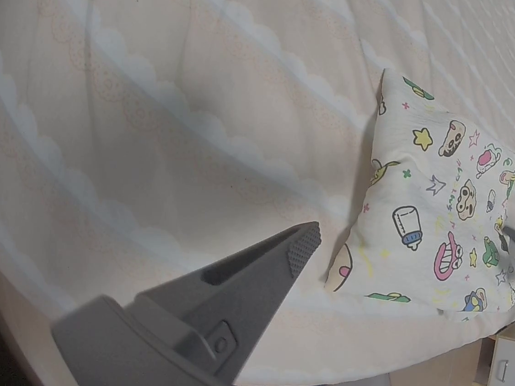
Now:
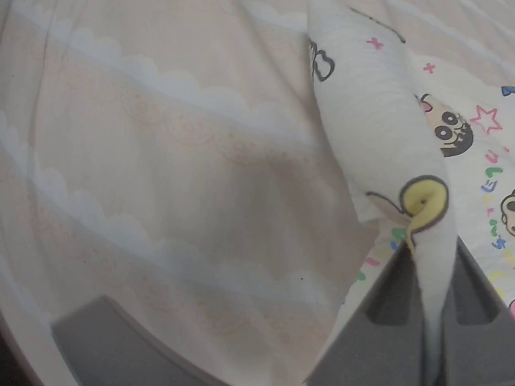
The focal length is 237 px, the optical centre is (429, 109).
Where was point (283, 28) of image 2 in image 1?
[378, 67]
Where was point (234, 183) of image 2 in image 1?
[345, 155]
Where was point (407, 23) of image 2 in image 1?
[437, 79]
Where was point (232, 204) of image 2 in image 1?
[342, 166]
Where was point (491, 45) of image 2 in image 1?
[477, 104]
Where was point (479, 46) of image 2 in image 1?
[470, 104]
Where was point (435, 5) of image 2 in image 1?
[454, 67]
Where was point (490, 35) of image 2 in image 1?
[479, 96]
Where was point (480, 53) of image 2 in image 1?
[469, 109]
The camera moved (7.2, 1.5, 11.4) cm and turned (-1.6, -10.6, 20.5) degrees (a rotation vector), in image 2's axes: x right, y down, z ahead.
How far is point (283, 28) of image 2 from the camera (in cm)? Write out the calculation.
Same point in image 1: (378, 67)
Lens distortion: too large to triangulate
Depth ≈ 13.4 cm
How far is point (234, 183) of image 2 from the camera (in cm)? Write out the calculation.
Same point in image 1: (345, 155)
Lens distortion: too large to triangulate
Depth ≈ 8.7 cm
